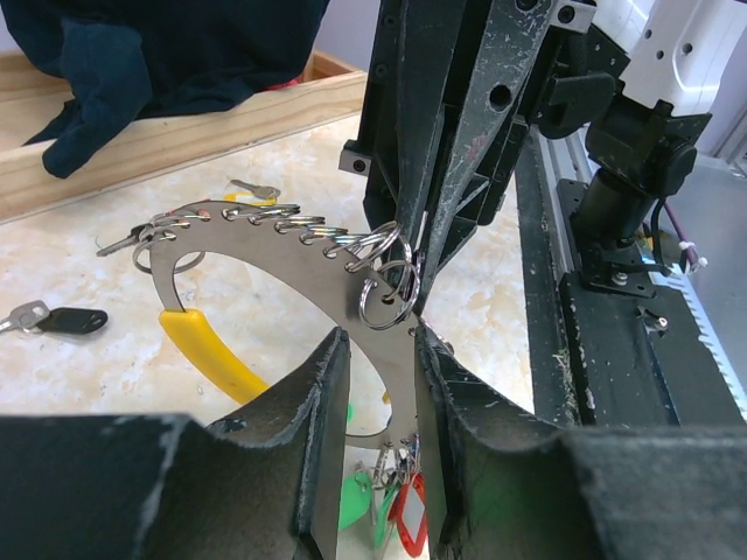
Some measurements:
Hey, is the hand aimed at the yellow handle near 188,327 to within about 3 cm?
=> nope
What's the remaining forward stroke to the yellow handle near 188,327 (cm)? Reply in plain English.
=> Around 1.7 cm forward.
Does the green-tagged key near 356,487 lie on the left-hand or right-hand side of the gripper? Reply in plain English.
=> Left, that's it.
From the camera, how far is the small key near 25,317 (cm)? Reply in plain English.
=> Somewhere near 30.6 cm.
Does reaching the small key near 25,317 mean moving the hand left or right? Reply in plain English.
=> Confirmed: left.
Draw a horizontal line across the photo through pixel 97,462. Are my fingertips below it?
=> Nope.
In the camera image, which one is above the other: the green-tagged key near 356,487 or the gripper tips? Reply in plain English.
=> The gripper tips appear above the green-tagged key near 356,487 in the camera image.
